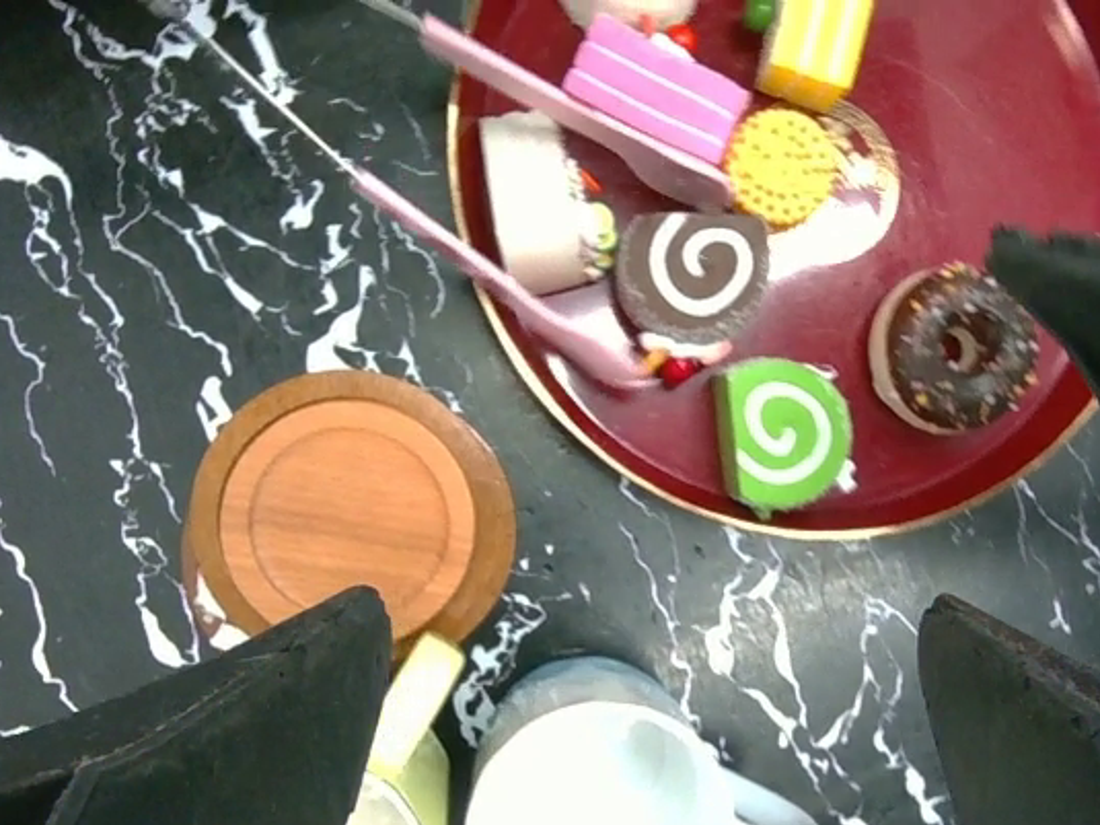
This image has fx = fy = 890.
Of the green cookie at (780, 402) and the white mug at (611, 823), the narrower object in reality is the green cookie.
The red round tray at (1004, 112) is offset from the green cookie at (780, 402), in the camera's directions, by 104 millimetres right, 132 millimetres up and 45 millimetres forward.
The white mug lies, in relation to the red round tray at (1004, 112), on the left side of it in the image.
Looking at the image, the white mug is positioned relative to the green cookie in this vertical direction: down.
